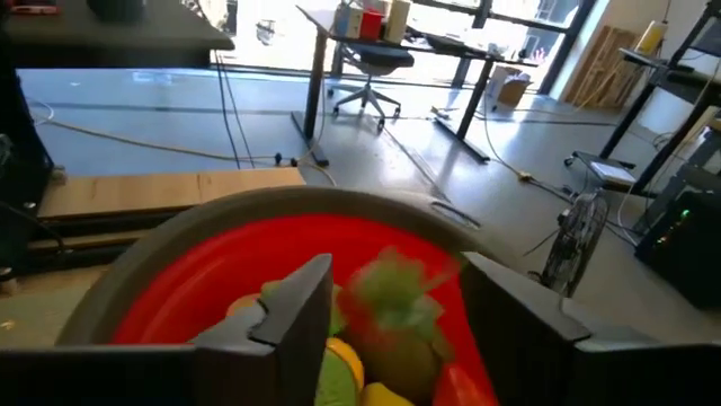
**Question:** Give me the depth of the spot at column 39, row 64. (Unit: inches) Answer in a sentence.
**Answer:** From the viewpoint of this photo, the spot at column 39, row 64 is 21.6 inches away.

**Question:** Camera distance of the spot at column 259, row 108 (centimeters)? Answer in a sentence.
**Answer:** The camera is separated from the spot at column 259, row 108 by 278.7 centimeters.

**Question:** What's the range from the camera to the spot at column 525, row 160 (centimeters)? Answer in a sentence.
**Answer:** The range from the camera to the spot at column 525, row 160 is 302.8 centimeters.

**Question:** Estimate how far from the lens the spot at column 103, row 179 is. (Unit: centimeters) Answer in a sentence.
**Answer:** The spot at column 103, row 179 sits 51.6 centimeters from the camera.

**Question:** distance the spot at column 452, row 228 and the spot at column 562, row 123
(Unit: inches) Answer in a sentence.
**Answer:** Measured point to point, the spot at column 452, row 228 and the spot at column 562, row 123 are 179.6 inches apart.

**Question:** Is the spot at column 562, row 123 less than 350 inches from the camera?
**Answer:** Yes.

